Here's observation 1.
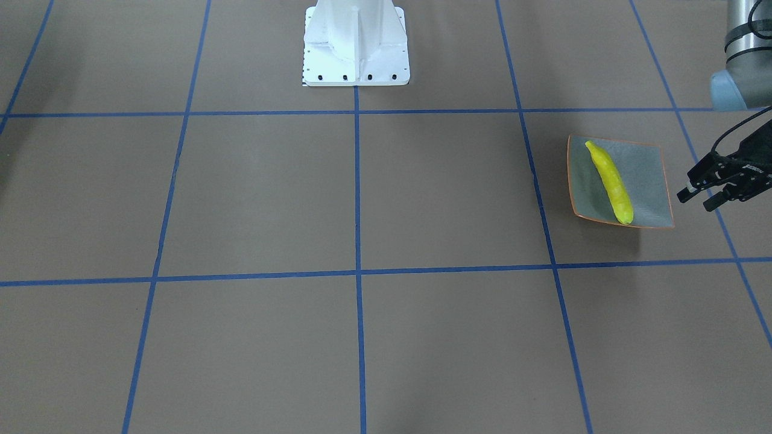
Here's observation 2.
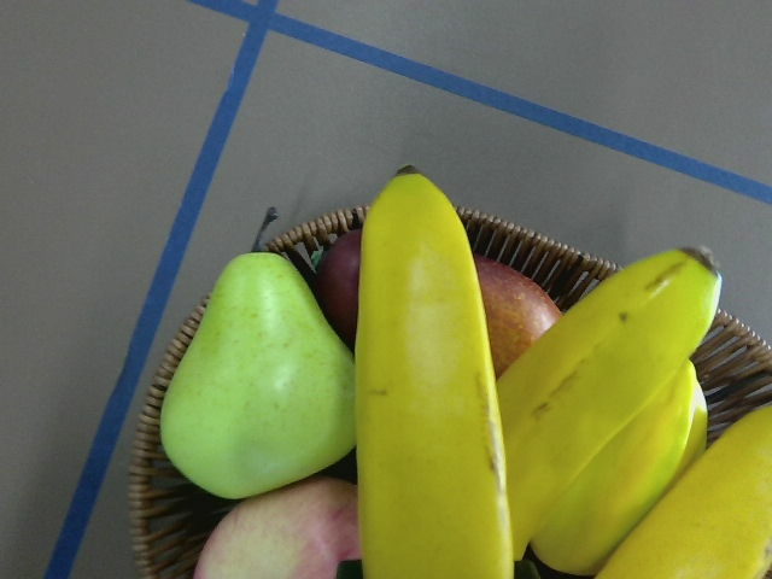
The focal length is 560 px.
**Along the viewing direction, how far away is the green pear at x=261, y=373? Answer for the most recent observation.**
about 18.2 centimetres

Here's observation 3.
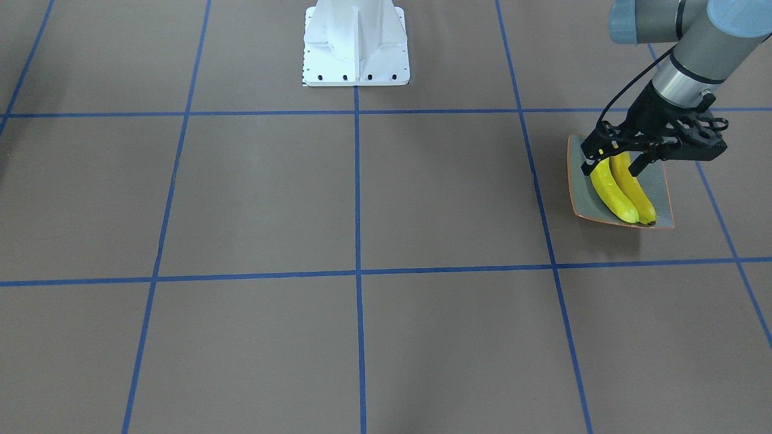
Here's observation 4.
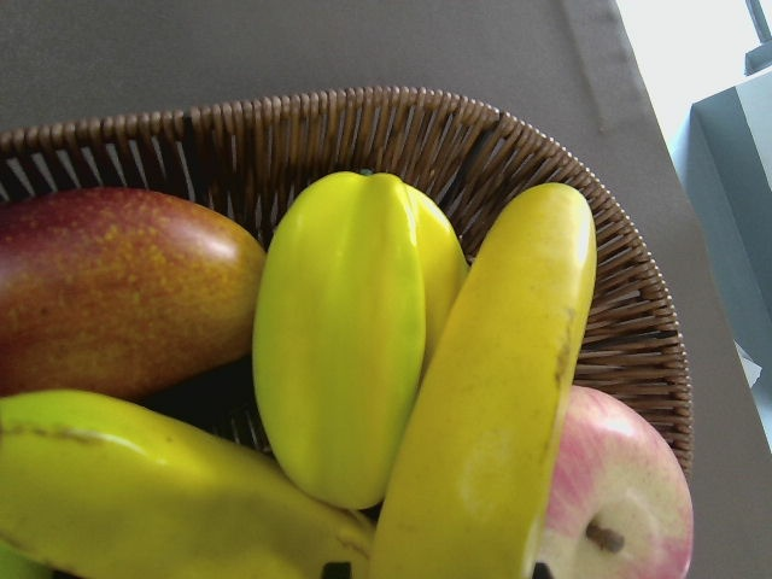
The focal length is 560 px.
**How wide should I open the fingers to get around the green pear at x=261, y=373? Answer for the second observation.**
about 6.9 centimetres

